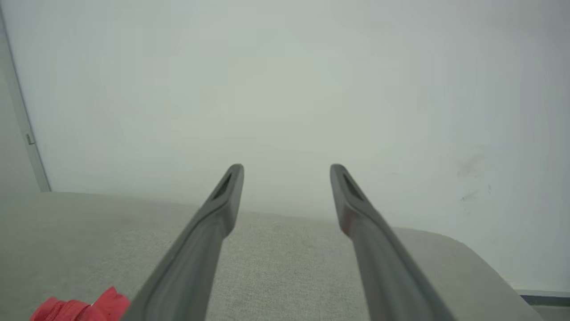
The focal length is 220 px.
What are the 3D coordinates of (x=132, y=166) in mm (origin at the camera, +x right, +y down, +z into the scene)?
(-500, 28, 712)

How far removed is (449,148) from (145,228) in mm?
727

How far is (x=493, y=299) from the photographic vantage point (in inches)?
12.10

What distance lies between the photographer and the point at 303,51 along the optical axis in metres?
0.539

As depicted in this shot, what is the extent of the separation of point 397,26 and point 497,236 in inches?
25.50

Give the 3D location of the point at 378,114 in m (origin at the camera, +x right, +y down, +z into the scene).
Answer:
(0.242, -0.112, 0.555)

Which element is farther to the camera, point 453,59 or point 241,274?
point 453,59

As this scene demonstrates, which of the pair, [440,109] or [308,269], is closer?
[308,269]

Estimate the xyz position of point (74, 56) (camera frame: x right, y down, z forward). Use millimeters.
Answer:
(-636, -308, 632)

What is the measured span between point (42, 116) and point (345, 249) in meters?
1.045

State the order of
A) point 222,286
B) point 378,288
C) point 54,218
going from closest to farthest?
point 378,288
point 222,286
point 54,218

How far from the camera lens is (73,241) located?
36.7cm

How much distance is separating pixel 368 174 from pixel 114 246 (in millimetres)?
583

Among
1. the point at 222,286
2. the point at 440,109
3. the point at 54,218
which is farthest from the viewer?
the point at 440,109

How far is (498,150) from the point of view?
536 millimetres

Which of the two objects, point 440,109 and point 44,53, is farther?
point 44,53

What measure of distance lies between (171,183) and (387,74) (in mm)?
700

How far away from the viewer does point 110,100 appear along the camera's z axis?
2.154 feet

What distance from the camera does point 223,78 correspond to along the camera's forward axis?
0.587 meters

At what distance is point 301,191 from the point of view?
0.644 metres

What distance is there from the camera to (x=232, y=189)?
9.2 centimetres

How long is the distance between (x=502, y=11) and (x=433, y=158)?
35.6 cm

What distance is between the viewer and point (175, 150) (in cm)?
66.9
